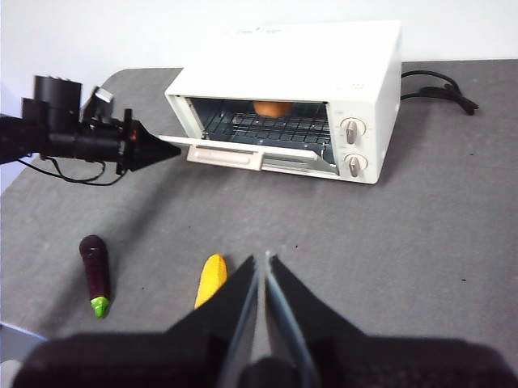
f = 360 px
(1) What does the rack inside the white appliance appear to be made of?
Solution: The rack appears to be made of metal wire.
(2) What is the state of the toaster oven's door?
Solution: The toaster oven's door is open.
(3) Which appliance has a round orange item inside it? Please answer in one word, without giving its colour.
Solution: Oven
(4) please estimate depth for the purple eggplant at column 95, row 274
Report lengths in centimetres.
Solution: About 63.9 centimeters from the camera.
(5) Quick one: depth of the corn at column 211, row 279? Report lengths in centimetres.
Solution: Estimated at 57.1 centimeters.
